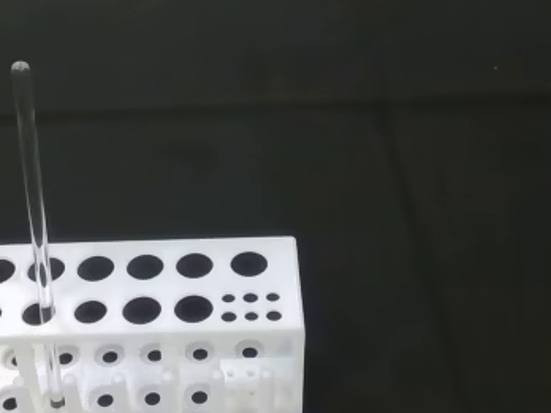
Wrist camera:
Q: Give a pixel on the rod, and its distance along the optical axis in centimeters.
A: (34, 206), 49.0 cm
Q: How far back from the lens is the spot at pixel (312, 95) in centimeters? Tell me briefly.
A: Looks like 82.3 cm.
Q: Work out how far the rack near (102, 356) is from the spot at pixel (439, 285). Report lengths in centimeters. Tell me briefly.
A: Around 24.1 cm.
Q: How far off is the spot at pixel (18, 8) from whoever took this picture in centimeters? Tell me briefly.
A: The depth is 91.6 cm.
